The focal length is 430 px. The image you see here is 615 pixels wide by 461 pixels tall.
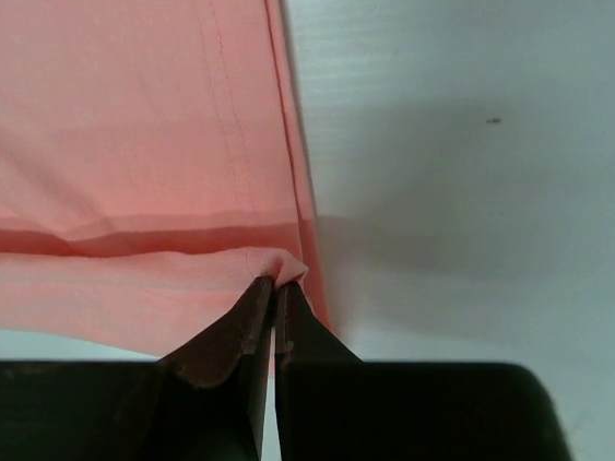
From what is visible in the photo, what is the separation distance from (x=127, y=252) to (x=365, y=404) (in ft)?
0.63

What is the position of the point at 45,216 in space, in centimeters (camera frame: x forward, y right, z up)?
(19.8, -12.4, 0.7)

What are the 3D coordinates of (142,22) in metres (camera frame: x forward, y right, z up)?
(0.134, -0.052, 0.066)

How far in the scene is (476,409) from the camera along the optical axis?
0.03 meters

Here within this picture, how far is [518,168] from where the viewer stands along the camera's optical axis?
0.469 feet

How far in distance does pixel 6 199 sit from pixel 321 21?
0.17 metres

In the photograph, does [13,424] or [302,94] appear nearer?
[13,424]

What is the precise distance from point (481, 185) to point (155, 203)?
12.7 cm

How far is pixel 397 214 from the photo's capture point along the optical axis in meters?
0.16

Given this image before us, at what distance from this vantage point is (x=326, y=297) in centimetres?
20.0

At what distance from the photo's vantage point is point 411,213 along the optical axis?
0.16m

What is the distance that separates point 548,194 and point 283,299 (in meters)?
0.10

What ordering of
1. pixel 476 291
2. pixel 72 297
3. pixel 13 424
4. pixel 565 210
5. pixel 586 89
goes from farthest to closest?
pixel 72 297
pixel 476 291
pixel 565 210
pixel 586 89
pixel 13 424

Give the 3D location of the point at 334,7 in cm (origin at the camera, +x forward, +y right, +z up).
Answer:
(12.3, 0.8, 6.4)

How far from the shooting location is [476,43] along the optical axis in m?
0.12

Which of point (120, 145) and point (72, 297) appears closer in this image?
point (120, 145)

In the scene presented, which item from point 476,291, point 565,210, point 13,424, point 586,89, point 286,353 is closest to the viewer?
point 13,424

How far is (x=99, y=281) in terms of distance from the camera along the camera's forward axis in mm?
213

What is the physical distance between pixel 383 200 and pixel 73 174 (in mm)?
130

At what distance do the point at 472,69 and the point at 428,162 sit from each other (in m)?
0.03

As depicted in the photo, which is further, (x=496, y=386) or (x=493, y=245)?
(x=493, y=245)

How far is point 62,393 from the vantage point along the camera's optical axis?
0.03 metres

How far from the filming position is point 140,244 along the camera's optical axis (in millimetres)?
195
